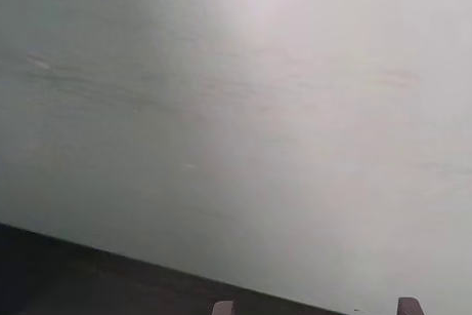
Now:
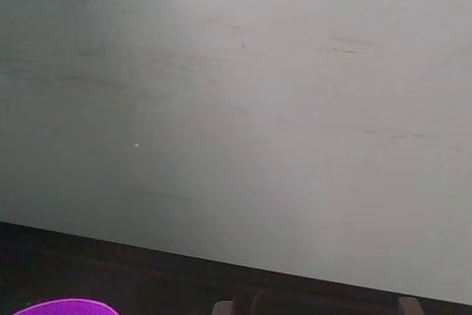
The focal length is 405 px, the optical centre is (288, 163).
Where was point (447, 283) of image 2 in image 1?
out of view
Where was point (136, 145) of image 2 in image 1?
[187, 165]
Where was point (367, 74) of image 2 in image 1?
[415, 109]
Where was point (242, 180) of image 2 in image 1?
[285, 204]
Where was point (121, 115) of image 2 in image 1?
[175, 136]
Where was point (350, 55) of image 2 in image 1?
[399, 90]
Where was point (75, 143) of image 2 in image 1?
[131, 160]
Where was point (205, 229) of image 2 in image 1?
[247, 249]
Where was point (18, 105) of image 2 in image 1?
[83, 122]
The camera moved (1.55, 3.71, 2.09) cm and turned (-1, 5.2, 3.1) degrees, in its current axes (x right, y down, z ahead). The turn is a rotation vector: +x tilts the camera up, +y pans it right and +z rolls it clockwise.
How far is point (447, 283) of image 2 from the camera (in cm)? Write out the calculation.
Match in image 1: out of view, so can't triangulate
Estimated depth: about 79.8 cm
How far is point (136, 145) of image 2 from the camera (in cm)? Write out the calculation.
Match in image 1: (187, 165)
Lens distortion: small
Without the rotation = (187, 165) rotated by (1, -5.2, -3.1) degrees = (147, 165)
Shift in y = 165 - 145 = 20 px
Pixels from centre = 165 - 163 = 2 px
Depth = (focal length * move down - pixels from centre * move ahead) / shift = (405 * 3.71 - 2 * 2.09) / 20 = (1502.55 - 4.18) / 20 = 1498.37 / 20 = 74.9 cm
